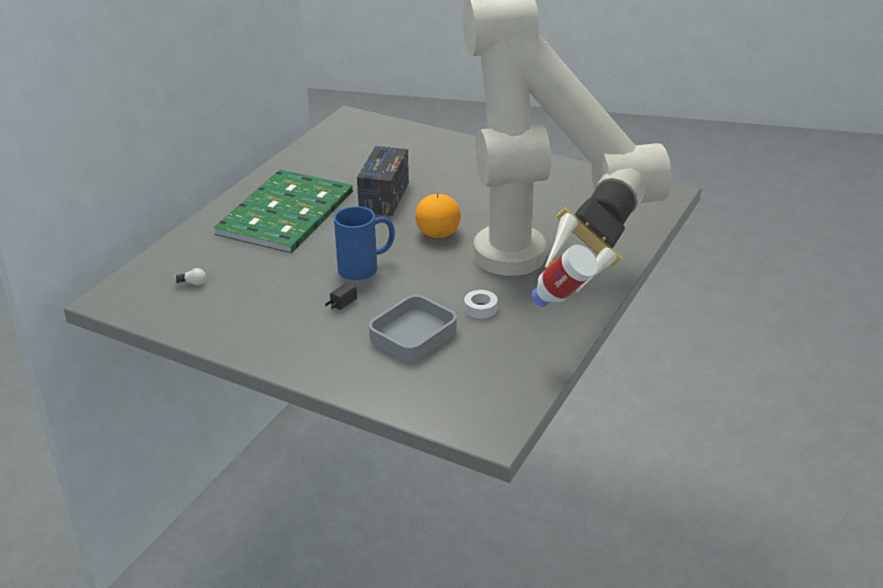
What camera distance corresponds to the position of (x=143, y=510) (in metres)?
2.329

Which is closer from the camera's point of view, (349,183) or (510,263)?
(510,263)

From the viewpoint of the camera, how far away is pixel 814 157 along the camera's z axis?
3787mm

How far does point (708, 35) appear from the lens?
3849 mm

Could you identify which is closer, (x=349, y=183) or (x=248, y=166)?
(x=349, y=183)

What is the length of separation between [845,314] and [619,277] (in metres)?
1.433

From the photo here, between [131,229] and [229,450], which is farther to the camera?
[229,450]

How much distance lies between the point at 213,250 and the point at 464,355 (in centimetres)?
52.9

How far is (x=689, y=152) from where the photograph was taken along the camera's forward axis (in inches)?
150.48

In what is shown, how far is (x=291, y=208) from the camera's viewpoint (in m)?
2.031

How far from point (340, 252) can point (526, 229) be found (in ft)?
1.023

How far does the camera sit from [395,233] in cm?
198.4

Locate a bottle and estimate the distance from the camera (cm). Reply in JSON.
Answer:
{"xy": [565, 276], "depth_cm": 156.2}

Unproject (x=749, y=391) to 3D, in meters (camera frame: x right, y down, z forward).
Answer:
(0.771, 0.245, 2.782)

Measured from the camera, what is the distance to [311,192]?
2077 millimetres

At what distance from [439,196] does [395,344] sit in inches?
14.54

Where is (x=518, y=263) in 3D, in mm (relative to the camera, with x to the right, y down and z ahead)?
(128, -51, 1851)

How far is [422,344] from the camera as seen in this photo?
5.508 ft
